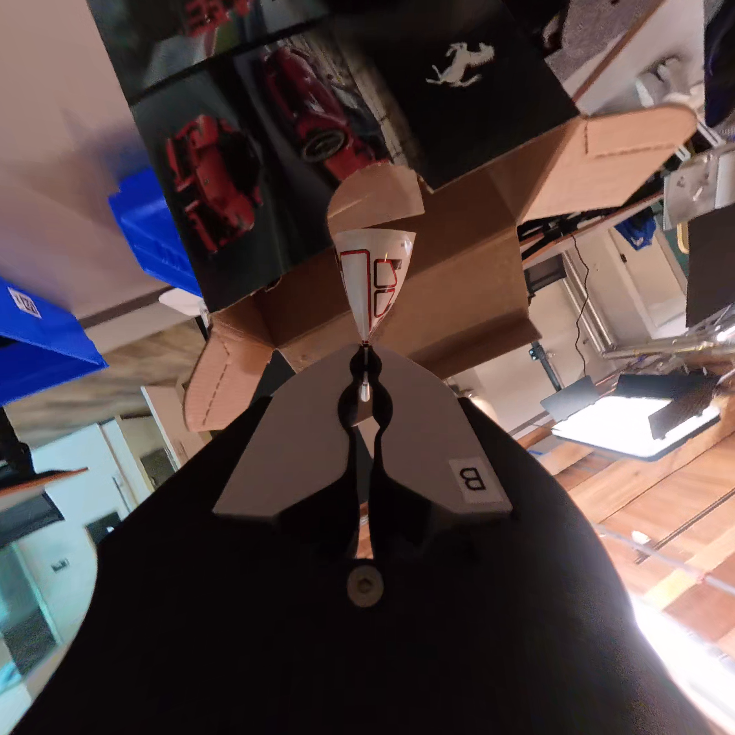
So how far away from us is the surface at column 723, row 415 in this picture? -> Roughly 139.4 inches.
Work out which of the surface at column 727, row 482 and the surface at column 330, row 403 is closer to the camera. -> It's the surface at column 330, row 403.
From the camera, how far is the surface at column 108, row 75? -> Looks like 10.1 inches.
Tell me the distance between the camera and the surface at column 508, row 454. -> Depth: 3.0 inches.
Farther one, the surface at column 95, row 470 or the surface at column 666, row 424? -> Probably the surface at column 95, row 470.
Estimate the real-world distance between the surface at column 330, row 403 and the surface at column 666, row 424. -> Somewhere around 32.2 inches.
